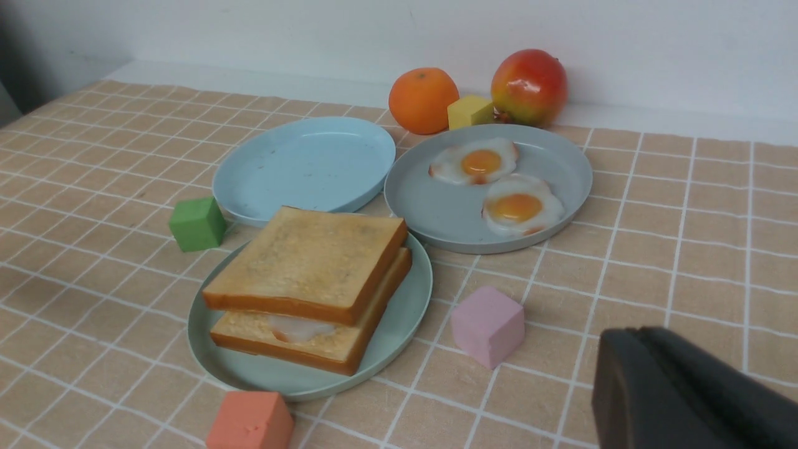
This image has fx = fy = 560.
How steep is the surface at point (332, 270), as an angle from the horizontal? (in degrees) ~5 deg
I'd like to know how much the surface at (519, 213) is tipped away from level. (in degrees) ~2 deg
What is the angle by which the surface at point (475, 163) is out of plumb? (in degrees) ~82 deg
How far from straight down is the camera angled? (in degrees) ~51 deg
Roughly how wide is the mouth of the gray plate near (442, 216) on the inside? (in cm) ~17.4 cm
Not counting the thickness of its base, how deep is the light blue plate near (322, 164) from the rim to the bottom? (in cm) ~1.6 cm
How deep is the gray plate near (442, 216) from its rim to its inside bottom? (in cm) ~1.7 cm
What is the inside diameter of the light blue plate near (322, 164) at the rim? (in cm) ~17.3 cm
